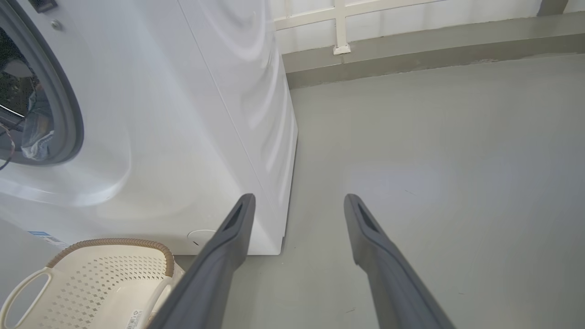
Query: What distance is the point at (487, 29) from the camera at?
Result: 76.2 cm
Query: What distance is the point at (63, 115) from the camera at?
Result: 23.3 cm
Query: What distance is the point at (494, 230) from the camera at?
Result: 37.6 cm
